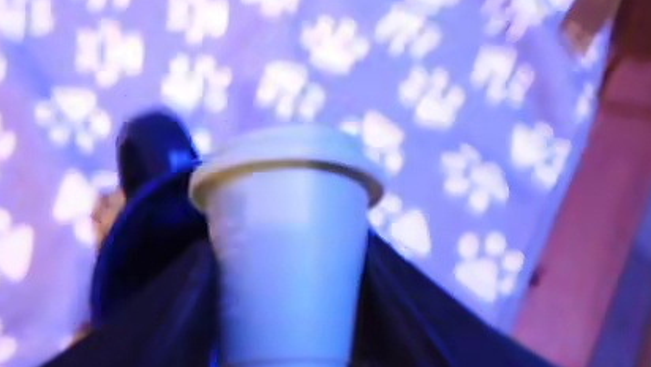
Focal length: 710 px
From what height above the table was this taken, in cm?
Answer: ~27.8 centimetres
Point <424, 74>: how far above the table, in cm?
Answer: ~0.0 centimetres
